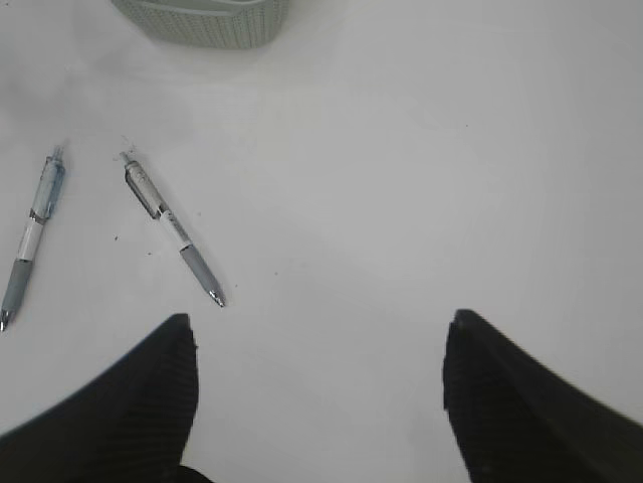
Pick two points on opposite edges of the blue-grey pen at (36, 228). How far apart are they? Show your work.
Physical size ≈ 14.9 cm
Edge pixels: (5, 329), (61, 148)
Apparent size = √((61 - 5)² + (329 - 148)²) = 189 px
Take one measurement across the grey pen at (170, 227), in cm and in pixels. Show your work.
Physical size ≈ 14.9 cm
Edge pixels: (120, 156), (224, 304)
Apparent size = √((224 - 120)² + (304 - 156)²) = 181 px
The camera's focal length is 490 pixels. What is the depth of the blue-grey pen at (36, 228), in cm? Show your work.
Distance from the camera = focal length · physical size / apparent size = 490 · 14.9 / 189 = 38.6 cm
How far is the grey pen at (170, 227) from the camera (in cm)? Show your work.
Distance from the camera = focal length · physical size / apparent size = 490 · 14.9 / 181 = 40.3 cm
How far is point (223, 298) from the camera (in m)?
0.395
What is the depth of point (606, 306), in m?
0.411
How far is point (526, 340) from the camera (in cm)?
40.4
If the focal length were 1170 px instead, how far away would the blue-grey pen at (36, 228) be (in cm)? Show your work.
Distance from the camera = focal length · physical size / apparent size = 1170 · 14.9 / 189 = 92.2 cm
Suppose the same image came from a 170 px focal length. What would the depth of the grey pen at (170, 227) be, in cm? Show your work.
Distance from the camera = focal length · physical size / apparent size = 170 · 14.9 / 181 = 14.0 cm
